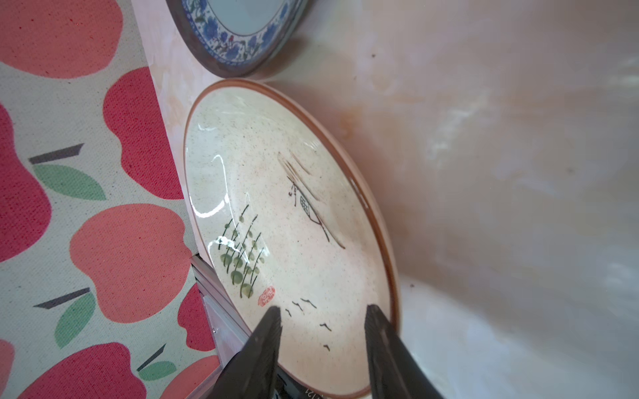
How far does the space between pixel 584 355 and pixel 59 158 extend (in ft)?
1.468

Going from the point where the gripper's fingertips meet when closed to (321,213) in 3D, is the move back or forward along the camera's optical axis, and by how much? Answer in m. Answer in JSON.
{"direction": "forward", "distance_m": 0.034}

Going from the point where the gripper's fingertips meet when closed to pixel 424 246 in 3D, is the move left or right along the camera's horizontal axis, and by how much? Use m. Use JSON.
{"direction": "right", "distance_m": 0.047}

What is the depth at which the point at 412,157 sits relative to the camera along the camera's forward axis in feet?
0.302

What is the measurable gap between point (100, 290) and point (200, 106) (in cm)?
35.4

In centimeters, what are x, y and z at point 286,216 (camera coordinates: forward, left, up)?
(14.8, 2.4, -1.6)

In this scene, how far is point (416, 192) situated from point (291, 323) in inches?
5.01

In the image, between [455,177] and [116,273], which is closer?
[455,177]

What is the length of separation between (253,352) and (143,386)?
509 mm

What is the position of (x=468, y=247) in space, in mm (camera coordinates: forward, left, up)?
(88, -57, -21)

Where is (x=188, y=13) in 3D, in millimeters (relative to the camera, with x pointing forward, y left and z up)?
(148, 89, 109)

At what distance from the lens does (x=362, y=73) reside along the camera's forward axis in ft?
0.314

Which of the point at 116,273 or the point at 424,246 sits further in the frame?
the point at 116,273

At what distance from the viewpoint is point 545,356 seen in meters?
0.081

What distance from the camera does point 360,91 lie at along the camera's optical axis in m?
0.099

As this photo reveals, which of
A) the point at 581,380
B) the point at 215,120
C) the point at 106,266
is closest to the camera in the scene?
the point at 581,380

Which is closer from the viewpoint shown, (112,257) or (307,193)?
(307,193)

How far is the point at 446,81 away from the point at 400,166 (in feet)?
0.109

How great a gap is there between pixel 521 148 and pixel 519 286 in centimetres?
4.7

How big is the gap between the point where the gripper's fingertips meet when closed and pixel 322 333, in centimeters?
6.0

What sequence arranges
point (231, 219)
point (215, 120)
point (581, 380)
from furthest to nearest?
point (231, 219)
point (215, 120)
point (581, 380)

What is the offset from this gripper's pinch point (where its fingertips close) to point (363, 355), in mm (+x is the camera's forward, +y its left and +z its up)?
(20, -22, -29)

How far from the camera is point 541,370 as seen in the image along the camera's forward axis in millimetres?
84

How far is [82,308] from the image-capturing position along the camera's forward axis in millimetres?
306

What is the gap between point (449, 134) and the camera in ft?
0.267

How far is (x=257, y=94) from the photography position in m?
0.103

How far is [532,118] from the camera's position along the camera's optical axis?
0.216 feet
